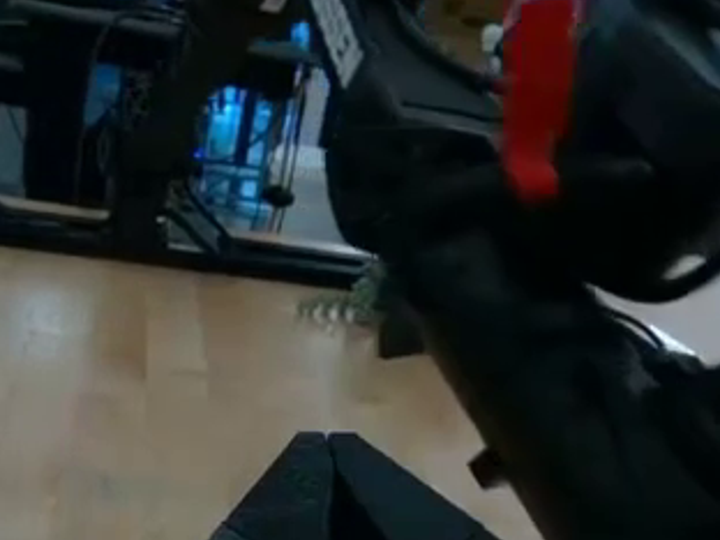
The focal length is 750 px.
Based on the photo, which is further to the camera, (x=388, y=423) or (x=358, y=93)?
(x=388, y=423)

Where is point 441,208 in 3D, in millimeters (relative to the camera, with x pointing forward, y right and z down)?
(239, 24, -18)

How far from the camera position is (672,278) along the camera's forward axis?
0.769 ft

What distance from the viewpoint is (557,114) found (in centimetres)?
21.4

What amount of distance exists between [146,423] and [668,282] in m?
0.313

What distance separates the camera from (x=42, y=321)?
54.1 centimetres

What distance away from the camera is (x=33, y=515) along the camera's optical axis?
33.1 centimetres

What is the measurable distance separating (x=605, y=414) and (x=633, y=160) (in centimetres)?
6.7

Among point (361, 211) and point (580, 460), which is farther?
point (361, 211)

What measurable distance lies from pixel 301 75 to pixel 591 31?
94.8 cm

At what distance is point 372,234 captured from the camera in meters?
0.265

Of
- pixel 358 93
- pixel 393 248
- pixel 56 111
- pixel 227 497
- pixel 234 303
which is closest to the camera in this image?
pixel 393 248

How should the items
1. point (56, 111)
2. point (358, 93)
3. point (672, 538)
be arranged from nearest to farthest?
point (672, 538) < point (358, 93) < point (56, 111)

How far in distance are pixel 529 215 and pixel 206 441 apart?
27.9 centimetres

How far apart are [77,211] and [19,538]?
0.512 meters

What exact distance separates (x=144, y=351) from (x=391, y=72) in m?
0.317

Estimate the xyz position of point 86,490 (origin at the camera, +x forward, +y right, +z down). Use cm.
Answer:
(36.1, -14.0, 11.3)

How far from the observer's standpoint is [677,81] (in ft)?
0.636

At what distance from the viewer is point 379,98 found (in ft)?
0.945

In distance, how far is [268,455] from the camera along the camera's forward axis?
0.437 meters

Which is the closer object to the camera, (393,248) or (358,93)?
(393,248)

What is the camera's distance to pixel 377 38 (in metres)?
0.326

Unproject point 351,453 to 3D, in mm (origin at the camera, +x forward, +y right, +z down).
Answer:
(97, -1, 24)
